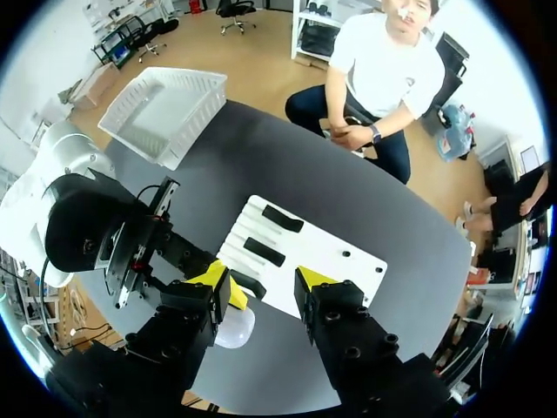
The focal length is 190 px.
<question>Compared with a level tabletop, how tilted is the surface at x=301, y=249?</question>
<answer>Approx. 0 deg.</answer>
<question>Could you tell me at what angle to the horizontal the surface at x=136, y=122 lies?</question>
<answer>Approx. 2 deg.</answer>
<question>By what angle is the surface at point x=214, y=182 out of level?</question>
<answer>Approx. 0 deg.</answer>
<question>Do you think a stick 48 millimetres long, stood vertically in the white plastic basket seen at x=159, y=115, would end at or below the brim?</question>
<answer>Yes.</answer>
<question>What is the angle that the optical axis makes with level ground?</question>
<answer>Approx. 77 deg.</answer>
